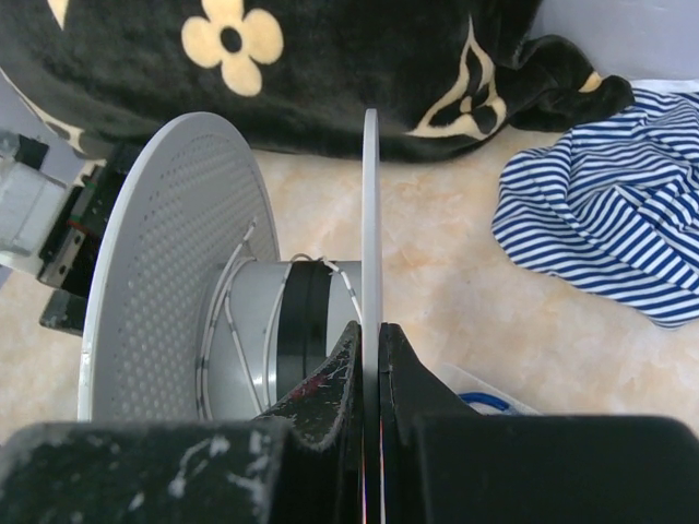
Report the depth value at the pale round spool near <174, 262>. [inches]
Looks like 5.9 in.
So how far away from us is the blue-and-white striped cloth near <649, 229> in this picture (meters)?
It's about 0.382 m away.
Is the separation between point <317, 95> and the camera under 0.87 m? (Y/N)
Y
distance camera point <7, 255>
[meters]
Roughly 0.255 m from the viewpoint.
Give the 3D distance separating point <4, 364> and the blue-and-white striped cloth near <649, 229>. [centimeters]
My estimate is 82.2 cm.
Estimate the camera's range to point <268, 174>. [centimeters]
Estimated at 63.0 cm.
